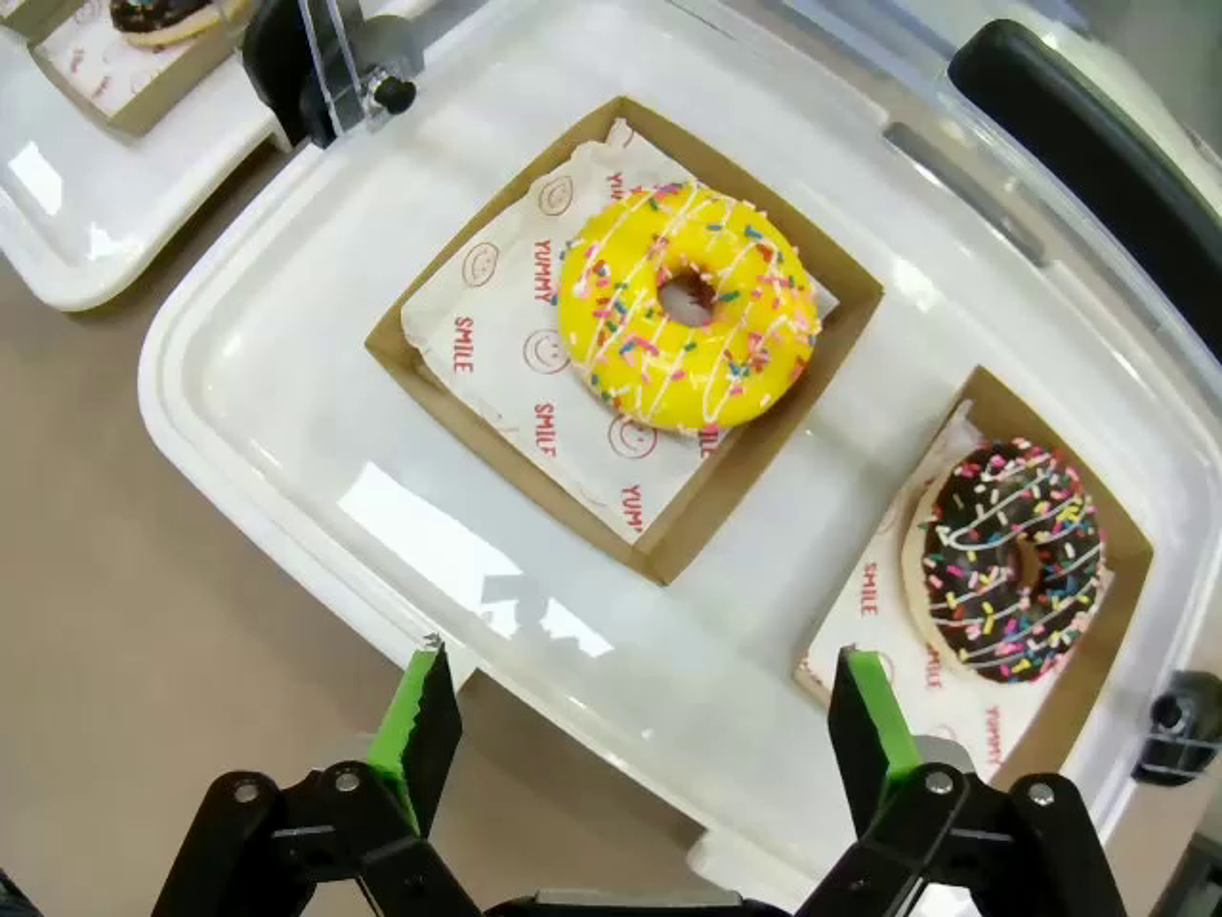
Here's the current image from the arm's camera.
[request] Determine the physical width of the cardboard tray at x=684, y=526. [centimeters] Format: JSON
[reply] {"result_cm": 13.6}
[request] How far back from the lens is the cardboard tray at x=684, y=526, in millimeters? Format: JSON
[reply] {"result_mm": 245}
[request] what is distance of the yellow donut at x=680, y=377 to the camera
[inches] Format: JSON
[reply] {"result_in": 9.0}
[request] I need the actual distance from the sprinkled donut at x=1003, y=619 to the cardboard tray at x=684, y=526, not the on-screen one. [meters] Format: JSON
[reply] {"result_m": 0.123}
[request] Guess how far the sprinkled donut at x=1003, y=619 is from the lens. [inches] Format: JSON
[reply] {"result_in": 8.7}
